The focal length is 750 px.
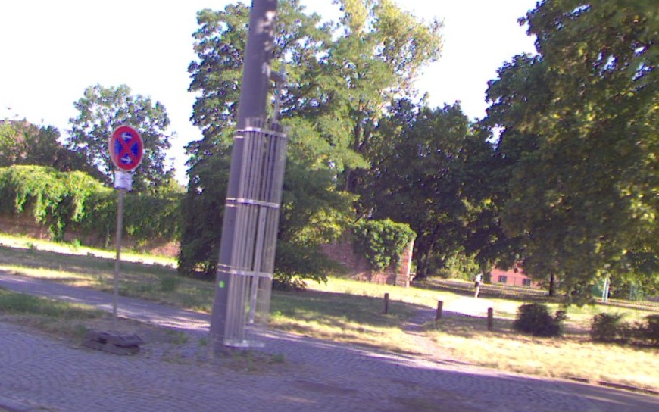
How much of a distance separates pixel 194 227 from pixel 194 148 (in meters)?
27.6

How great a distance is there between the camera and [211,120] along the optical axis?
1899 inches

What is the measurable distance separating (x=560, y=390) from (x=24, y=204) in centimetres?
4717

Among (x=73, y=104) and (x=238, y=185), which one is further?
(x=73, y=104)

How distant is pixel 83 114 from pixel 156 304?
47572mm

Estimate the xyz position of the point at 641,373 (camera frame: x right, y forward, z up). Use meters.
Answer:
(5.01, 11.85, -2.59)

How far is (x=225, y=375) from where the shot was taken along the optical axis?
29.5 ft

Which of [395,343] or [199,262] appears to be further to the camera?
[199,262]

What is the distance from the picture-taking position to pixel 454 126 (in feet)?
178

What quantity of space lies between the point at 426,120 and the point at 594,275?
134 feet

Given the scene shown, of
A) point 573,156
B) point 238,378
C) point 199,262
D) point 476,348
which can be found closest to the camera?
point 238,378

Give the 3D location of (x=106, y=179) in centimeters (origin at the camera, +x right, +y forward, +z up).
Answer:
(-1736, 5844, 195)

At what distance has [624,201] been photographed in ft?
49.2

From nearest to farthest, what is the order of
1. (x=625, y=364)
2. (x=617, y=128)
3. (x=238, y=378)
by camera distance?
(x=238, y=378) → (x=625, y=364) → (x=617, y=128)

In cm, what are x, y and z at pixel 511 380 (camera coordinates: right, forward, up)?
(265, 1075, -245)

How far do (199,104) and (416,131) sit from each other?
1542 cm

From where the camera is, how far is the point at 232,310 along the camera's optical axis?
33.7 feet

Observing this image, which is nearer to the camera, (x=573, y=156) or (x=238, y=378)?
(x=238, y=378)

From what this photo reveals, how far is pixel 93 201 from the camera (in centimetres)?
4967

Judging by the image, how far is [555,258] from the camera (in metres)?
16.1

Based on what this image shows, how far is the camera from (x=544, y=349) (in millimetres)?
14584

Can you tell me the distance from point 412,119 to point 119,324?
148ft

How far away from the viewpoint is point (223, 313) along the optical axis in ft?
34.5
